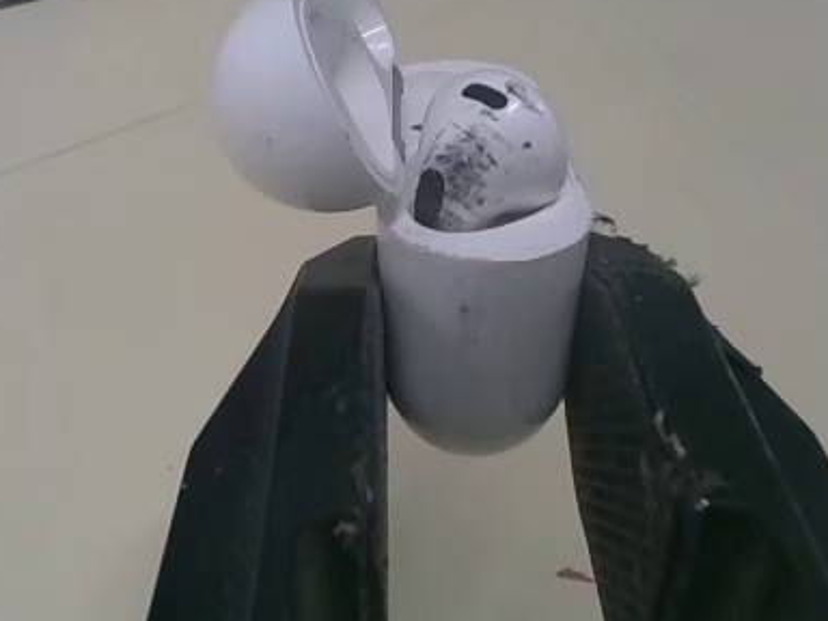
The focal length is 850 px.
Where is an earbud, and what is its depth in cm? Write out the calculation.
Position in the image: (494, 149)
Endpoints: (419, 150), (566, 150)
Span in the image = 566 - 419 = 147 px
True span ≈ 1.4 cm
Depth = focal length · true span / span in the image = 850 · 1.4 / 147 = 8.1 cm
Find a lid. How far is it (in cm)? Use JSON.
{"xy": [307, 83], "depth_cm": 7.2}
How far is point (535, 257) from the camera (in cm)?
7.3
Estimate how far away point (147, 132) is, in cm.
32.4
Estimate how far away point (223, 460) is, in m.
0.07
